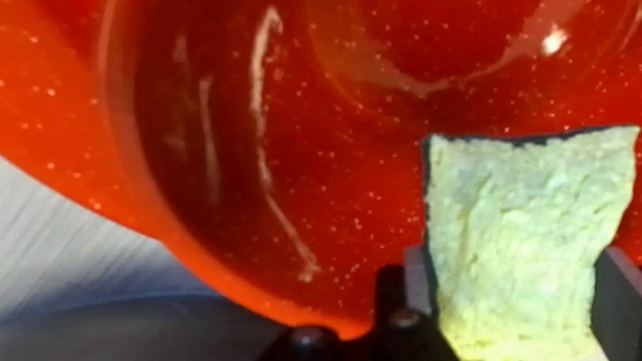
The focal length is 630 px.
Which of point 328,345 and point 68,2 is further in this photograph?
point 68,2

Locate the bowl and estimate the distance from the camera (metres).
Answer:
(357, 216), 0.182 metres

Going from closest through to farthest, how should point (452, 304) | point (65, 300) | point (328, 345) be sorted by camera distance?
point (328, 345) < point (452, 304) < point (65, 300)

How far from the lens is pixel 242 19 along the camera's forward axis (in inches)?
6.12

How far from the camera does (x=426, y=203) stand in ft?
0.509

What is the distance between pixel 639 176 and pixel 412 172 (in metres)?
0.066

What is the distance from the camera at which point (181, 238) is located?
0.487ft

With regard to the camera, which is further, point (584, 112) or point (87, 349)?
point (87, 349)

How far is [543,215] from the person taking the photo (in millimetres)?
150

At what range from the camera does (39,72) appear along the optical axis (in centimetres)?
16.2

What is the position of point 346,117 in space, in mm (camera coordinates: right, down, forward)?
(8, -18, 182)

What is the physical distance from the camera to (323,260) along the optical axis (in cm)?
17.7

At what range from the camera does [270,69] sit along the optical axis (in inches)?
6.54

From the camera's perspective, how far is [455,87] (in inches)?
7.32

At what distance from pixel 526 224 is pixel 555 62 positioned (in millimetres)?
56

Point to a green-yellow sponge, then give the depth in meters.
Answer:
(529, 226), 0.150 meters

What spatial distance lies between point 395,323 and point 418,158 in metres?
0.075

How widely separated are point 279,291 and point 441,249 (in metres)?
0.045

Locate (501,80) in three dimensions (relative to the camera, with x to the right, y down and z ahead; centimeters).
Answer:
(5.4, -3.0, 18.4)
